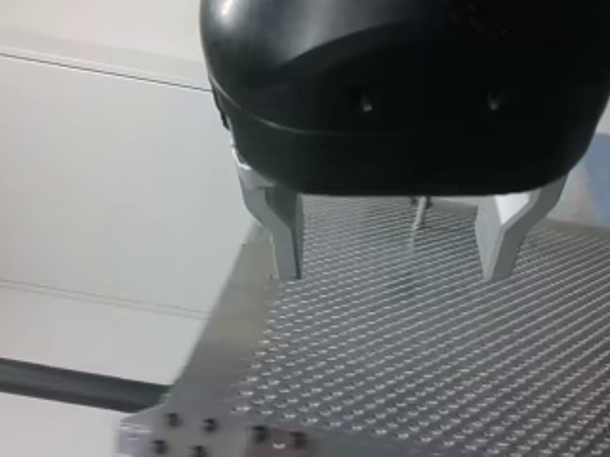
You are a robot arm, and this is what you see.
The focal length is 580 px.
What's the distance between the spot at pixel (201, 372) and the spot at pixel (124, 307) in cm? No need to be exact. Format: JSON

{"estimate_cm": 138}

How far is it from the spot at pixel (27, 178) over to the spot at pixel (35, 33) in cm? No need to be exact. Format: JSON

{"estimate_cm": 42}

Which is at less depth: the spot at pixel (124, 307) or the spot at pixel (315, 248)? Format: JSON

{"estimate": "spot at pixel (315, 248)"}

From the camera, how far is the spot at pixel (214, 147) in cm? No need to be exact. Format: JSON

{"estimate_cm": 158}

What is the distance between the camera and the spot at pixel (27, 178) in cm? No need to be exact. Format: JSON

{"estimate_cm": 169}

